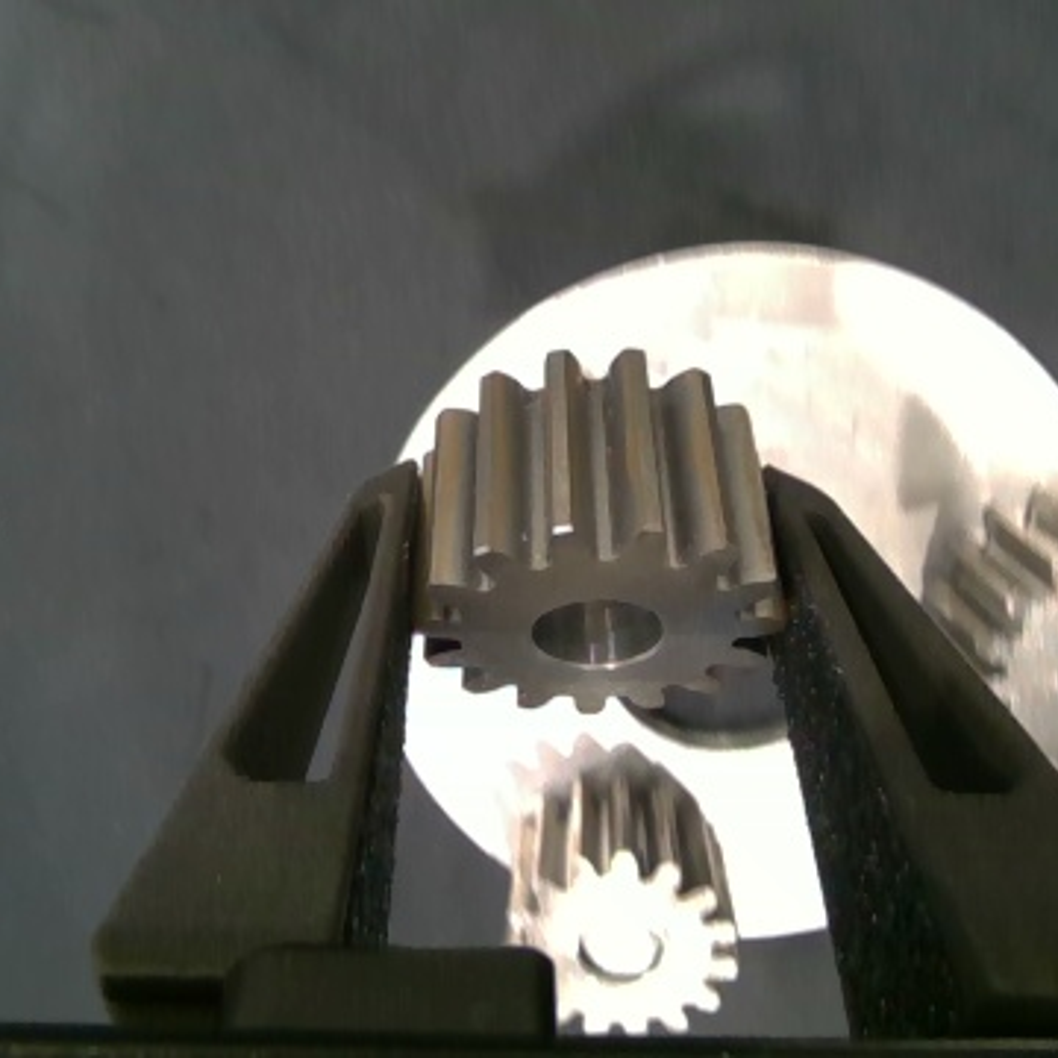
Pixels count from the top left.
Measured across, the silvery toothed metal gear at pixel (601, 586) comes to 4 cm.
Seen from the camera, the silvery planetary gear at pixel (618, 880) lies at a depth of 16 cm.
The camera sees the silvery toothed metal gear at pixel (601, 586) at a depth of 10 cm.
